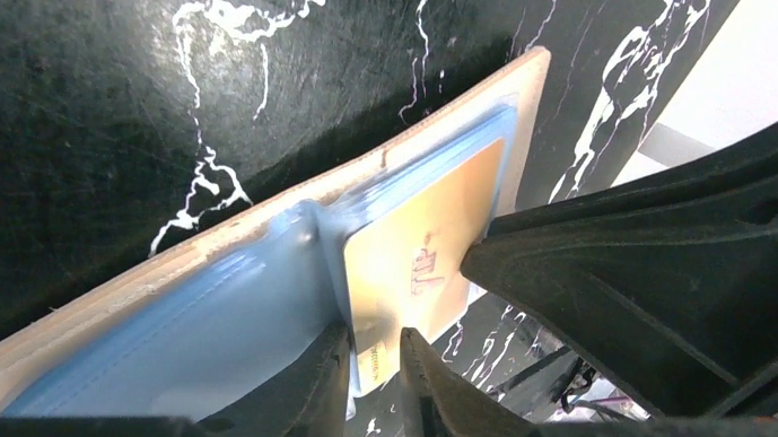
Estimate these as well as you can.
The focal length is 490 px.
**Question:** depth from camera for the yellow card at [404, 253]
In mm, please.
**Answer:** around 132 mm

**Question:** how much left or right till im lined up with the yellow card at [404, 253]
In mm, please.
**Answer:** 9 mm right

